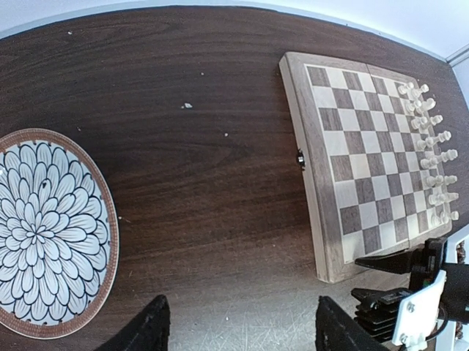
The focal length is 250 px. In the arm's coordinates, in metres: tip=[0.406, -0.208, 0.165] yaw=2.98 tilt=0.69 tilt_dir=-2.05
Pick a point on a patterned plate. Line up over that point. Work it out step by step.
Patterned plate: pixel (44, 235)
Spot straight below the gripper: (205, 267)
Offset right in the picture ≈ -0.173 m
Offset up in the picture ≈ 0.021 m
Picture right, in the arm's axes = (cos(yaw), sin(yaw)) = (cos(2.98), sin(2.98)) = (-0.987, 0.161)
Picture up, in the arm's axes = (-sin(yaw), cos(yaw)) = (-0.161, -0.987)
Move = offset right · picture right + offset up · picture up = -0.173 · (-0.987, 0.161) + 0.021 · (-0.161, -0.987) = (0.167, -0.049) m
Target = tip + move = (0.406, -0.208) + (0.167, -0.049) = (0.573, -0.257) m
Length of the move = √(0.167² + (-0.049)²) = 0.174 m
Lined up before moving (within 0.02 m)? 0.174 ≥ 0.02, so no
